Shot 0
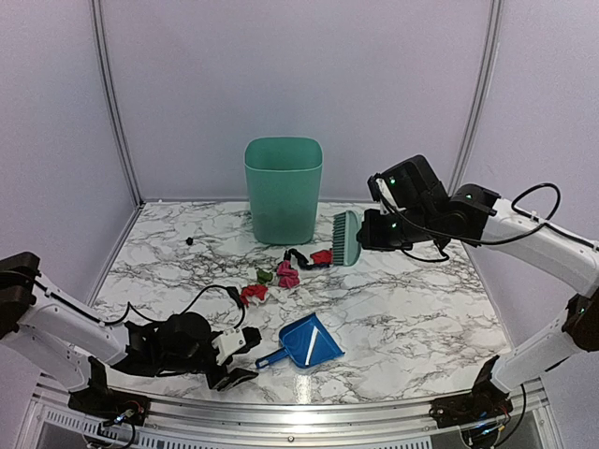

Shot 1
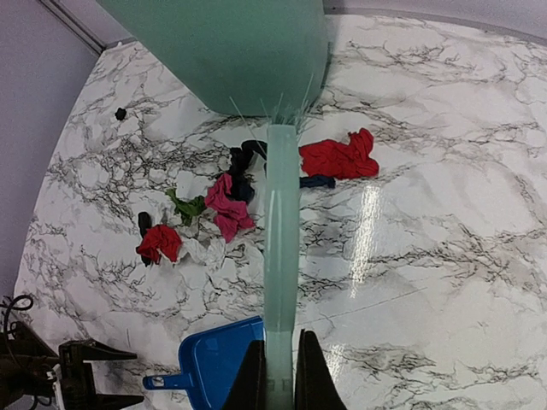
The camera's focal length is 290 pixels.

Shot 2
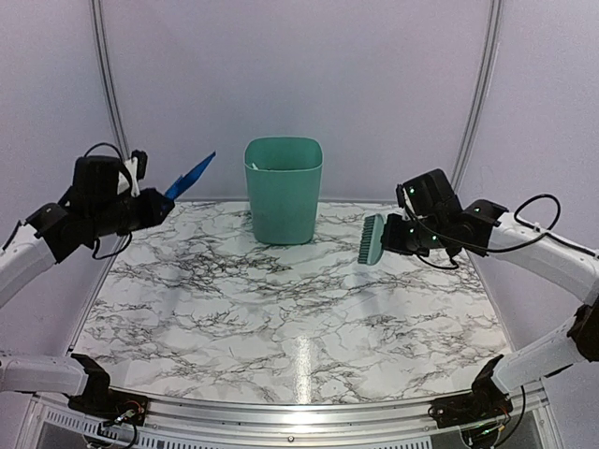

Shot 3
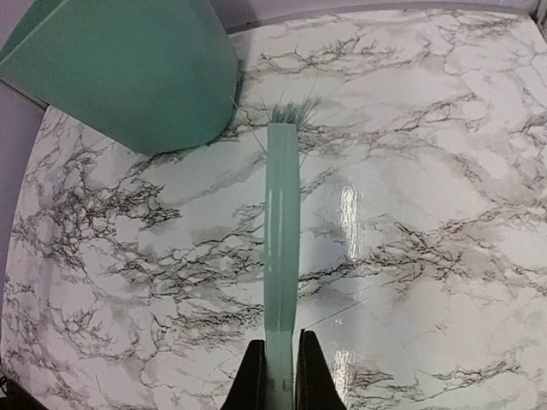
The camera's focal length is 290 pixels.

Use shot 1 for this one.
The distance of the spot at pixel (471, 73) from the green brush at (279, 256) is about 425 millimetres.
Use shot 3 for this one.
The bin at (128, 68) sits 227 millimetres from the camera.
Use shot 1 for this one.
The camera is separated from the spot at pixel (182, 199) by 404 millimetres.
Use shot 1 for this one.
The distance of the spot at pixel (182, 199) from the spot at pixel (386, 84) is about 326 millimetres.
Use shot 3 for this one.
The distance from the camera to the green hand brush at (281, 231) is 76 millimetres.
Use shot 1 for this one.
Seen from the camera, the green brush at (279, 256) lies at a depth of 78 millimetres.
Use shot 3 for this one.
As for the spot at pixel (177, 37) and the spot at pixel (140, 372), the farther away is the spot at pixel (140, 372).
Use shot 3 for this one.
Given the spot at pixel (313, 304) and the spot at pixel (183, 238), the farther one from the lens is the spot at pixel (183, 238).
